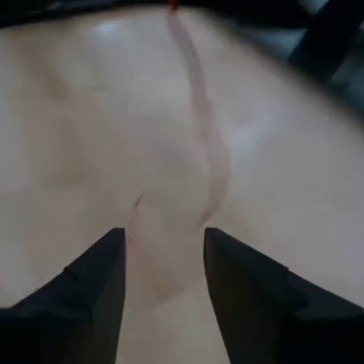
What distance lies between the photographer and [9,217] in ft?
1.002

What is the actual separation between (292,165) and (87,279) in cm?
37.7

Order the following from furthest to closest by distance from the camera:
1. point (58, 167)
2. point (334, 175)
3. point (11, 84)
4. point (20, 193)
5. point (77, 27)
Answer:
point (77, 27) → point (11, 84) → point (334, 175) → point (58, 167) → point (20, 193)

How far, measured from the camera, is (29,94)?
1.422 ft

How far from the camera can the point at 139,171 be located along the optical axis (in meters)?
0.369

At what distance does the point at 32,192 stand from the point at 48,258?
8.1 centimetres

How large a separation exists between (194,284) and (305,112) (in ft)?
1.017

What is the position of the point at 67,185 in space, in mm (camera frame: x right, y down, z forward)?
(-124, 4, 342)

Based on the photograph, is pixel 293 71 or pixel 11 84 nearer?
pixel 11 84

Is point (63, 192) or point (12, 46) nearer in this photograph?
point (63, 192)

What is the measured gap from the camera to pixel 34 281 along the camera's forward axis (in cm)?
27.0

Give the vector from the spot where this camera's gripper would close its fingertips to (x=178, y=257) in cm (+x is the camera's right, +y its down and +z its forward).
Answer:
(0.0, 5.1, 19.8)

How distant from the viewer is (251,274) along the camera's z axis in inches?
3.01

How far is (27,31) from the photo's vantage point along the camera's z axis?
54.2cm

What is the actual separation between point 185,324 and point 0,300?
15.5 centimetres

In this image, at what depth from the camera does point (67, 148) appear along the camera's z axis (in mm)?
376

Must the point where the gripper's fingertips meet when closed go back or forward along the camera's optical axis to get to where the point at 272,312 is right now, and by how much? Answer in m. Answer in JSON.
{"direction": "back", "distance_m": 0.041}

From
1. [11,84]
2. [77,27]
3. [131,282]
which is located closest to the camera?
[131,282]

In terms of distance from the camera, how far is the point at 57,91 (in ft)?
1.463

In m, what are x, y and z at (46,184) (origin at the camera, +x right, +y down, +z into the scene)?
(-0.146, 0.003, 0.339)

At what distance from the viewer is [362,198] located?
15.32 inches

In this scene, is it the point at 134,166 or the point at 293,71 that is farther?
the point at 293,71

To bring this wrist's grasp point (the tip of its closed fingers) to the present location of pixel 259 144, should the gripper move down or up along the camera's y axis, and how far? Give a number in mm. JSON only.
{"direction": "up", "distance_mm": 66}

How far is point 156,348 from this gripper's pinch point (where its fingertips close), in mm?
182

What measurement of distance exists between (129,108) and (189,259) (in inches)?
9.05

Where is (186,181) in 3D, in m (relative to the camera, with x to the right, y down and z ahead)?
(0.004, 0.000, 0.370)

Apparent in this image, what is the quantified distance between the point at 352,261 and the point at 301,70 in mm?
342
